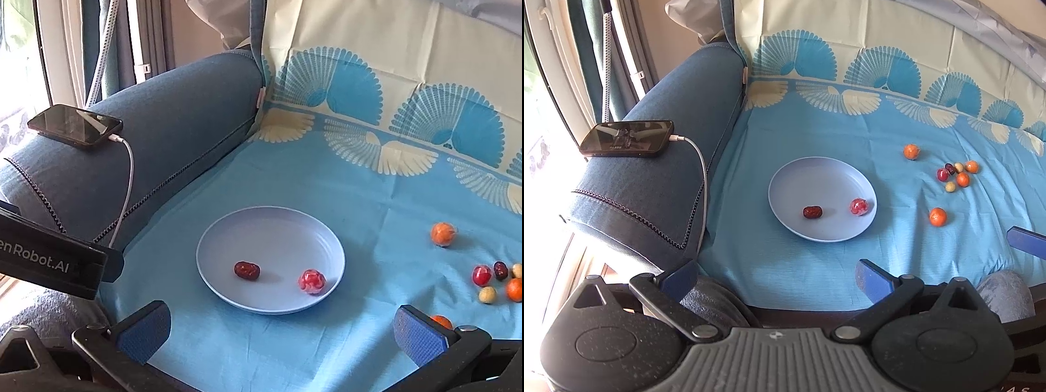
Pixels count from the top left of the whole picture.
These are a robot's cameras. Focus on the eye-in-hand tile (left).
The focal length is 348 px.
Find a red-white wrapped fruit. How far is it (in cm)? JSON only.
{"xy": [312, 281], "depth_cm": 41.0}
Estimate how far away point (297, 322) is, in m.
0.395
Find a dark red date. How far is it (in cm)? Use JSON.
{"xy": [247, 270], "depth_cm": 43.0}
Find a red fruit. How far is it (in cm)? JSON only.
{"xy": [480, 275], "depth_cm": 43.6}
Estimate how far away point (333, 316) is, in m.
0.404
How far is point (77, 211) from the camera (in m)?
0.376
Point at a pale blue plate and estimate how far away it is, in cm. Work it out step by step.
Position in the image: (240, 234)
Edge pixels: (196, 260), (345, 260)
Span in pixels = 345 - 196 = 149 px
True span ~ 19.2 cm
Distance from the camera = focal length * true span / span in pixels = 348 * 19.2 / 149 = 44.8 cm
